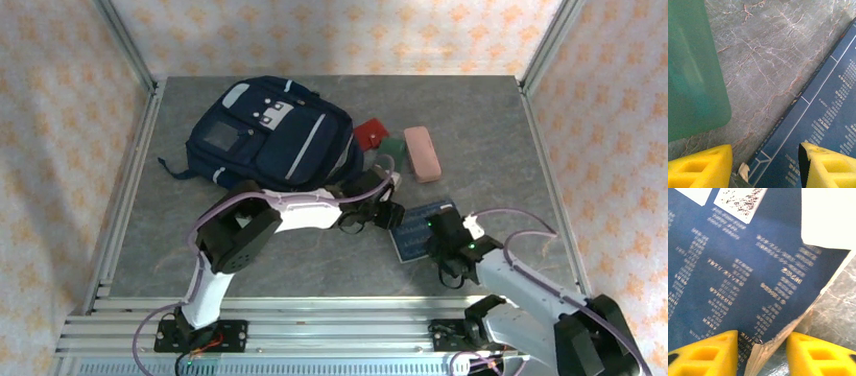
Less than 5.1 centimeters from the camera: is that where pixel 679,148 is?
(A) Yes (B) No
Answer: (B)
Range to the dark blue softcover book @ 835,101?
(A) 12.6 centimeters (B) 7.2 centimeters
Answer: (A)
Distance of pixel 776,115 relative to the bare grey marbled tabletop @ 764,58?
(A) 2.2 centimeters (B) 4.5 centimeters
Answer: (B)
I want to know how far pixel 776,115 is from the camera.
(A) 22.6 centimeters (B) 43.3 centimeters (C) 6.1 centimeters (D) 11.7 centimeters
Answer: (D)
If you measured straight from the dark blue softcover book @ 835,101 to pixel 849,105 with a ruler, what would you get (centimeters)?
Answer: 1.5 centimeters
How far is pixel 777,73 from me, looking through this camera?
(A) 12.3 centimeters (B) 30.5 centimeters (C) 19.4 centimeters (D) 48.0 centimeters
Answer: (A)
